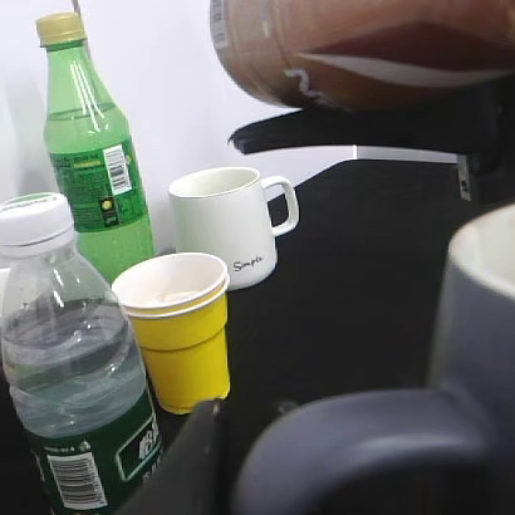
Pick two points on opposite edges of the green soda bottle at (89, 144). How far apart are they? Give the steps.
True size ≈ 5.8 cm
Endpoints: (49, 155), (130, 135)
Size in the image = √((130 − 49)² + (155 − 135)²) = 83 px
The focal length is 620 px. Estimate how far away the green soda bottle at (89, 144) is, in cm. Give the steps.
Depth = focal length × true size / size in the image = 620 × 5.8 / 83 = 43.3 cm
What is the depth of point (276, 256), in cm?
54.8
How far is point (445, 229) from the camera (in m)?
0.562
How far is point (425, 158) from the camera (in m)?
0.756
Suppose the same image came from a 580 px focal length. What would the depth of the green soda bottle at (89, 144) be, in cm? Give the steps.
Depth = focal length × true size / size in the image = 580 × 5.8 / 83 = 40.5 cm
